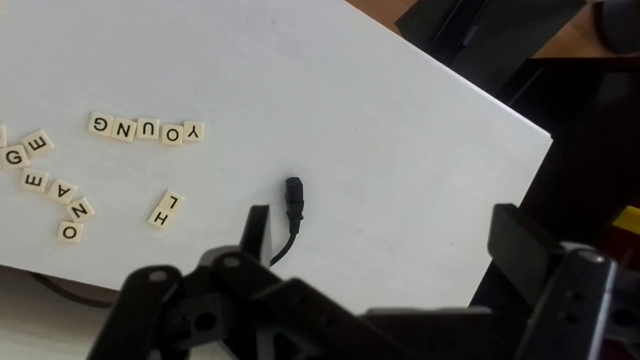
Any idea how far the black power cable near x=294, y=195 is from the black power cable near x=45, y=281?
about 25 cm
